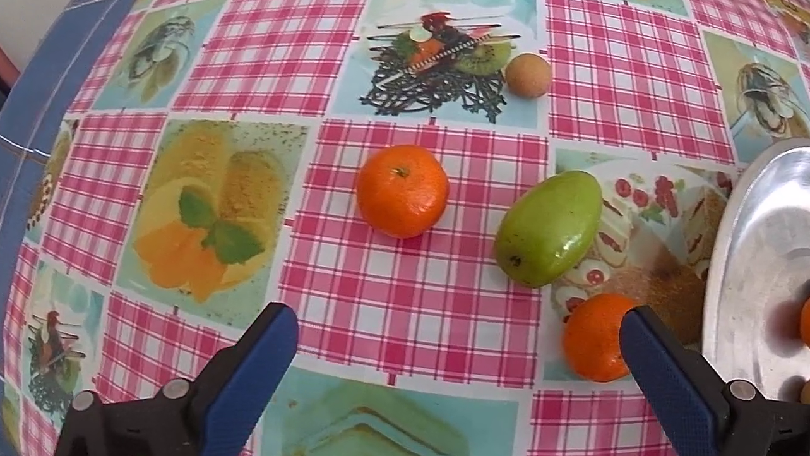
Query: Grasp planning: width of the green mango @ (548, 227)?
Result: About 3.5 cm
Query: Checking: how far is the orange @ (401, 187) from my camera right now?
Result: About 15.4 cm
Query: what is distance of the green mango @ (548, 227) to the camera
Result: About 14.7 cm
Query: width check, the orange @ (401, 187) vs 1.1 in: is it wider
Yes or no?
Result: Yes
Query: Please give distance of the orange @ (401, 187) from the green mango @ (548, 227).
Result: About 6.0 cm
